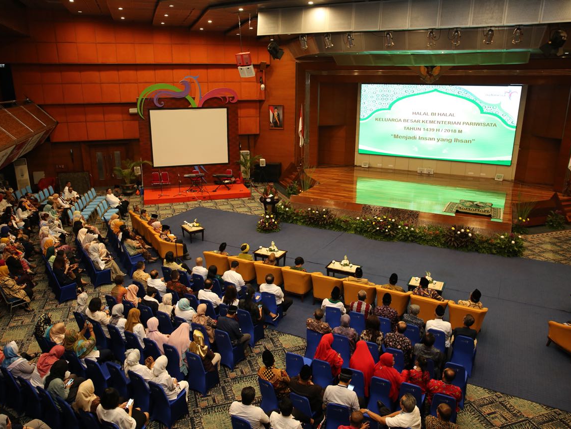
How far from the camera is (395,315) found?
23.1 ft

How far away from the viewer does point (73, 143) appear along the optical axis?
1755cm

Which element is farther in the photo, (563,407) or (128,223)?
(128,223)

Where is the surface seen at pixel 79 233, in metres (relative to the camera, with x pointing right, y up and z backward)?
(-4.82, -0.44, -10.28)

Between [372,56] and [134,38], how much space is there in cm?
906

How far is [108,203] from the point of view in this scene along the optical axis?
14418mm

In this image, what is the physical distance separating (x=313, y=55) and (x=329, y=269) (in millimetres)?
9825

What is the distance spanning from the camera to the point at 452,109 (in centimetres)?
1650

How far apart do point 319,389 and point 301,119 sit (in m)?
14.2

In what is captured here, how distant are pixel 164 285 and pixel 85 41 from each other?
1252 cm

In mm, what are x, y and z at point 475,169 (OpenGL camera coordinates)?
(7169, 1684, -16761)

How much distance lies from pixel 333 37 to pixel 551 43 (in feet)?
19.1

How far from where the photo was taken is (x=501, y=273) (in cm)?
1016

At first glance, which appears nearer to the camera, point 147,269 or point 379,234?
point 147,269

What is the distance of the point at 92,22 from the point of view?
16181 millimetres

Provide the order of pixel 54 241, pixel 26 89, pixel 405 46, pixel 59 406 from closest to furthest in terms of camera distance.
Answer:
1. pixel 59 406
2. pixel 54 241
3. pixel 405 46
4. pixel 26 89

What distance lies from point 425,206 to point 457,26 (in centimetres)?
505

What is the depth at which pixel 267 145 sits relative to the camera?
1963 centimetres

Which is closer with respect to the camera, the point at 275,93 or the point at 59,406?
the point at 59,406

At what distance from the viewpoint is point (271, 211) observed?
13.6 m

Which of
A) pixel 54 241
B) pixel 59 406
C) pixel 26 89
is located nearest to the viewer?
pixel 59 406

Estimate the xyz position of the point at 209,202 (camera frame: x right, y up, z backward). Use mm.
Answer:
(-2804, 424, -16180)

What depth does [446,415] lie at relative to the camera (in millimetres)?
4300
